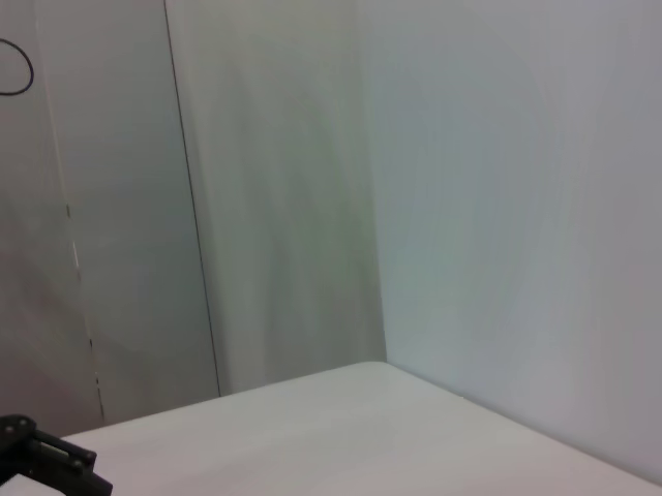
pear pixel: not in frame
pixel of the table: x=341, y=432
camera-nearest of point x=391, y=24 and point x=552, y=247: point x=552, y=247
point x=5, y=249 z distance from camera (meters): 1.70
